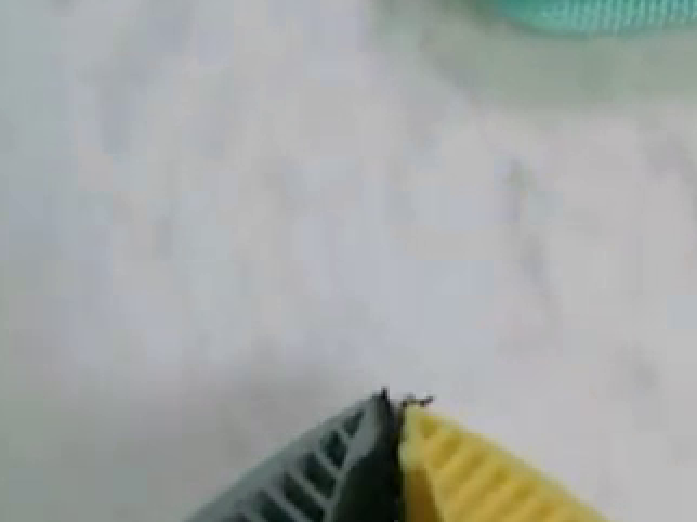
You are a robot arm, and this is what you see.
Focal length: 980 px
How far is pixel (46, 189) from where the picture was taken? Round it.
16 centimetres
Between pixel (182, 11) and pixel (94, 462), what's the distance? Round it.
7 centimetres
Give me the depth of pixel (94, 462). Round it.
15 centimetres
